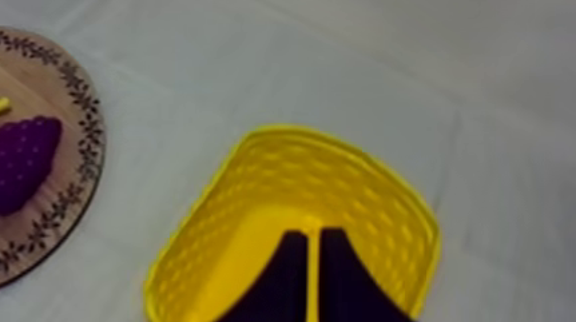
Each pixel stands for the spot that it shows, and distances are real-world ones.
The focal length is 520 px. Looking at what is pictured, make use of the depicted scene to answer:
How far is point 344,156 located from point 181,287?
0.549ft

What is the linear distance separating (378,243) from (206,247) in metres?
0.153

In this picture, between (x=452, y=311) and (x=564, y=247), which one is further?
(x=564, y=247)

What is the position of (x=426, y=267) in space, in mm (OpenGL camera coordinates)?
(106, -83, -385)

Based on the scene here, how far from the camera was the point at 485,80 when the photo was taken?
590 millimetres

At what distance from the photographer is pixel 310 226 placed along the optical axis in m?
0.481

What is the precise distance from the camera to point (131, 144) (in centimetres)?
48.5

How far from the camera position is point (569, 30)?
504mm

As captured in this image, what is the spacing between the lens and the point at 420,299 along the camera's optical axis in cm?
36.6

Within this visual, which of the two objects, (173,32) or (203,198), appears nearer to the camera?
(203,198)

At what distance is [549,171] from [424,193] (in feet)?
0.660

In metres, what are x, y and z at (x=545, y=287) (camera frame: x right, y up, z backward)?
(0.284, -0.144, -0.514)

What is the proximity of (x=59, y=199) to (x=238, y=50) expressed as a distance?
0.263 m

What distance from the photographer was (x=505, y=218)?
54.9cm

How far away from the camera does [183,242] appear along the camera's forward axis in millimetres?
365

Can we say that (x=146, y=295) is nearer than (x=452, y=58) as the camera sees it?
Yes

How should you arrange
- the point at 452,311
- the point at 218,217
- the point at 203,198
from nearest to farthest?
the point at 203,198, the point at 218,217, the point at 452,311

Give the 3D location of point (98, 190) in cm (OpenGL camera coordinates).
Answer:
(-17.4, -2.7, -45.3)

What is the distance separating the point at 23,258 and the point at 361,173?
0.297 meters

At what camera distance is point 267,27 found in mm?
608

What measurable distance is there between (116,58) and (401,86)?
0.332 metres

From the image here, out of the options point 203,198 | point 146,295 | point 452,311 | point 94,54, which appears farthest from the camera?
point 94,54

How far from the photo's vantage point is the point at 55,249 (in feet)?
1.350
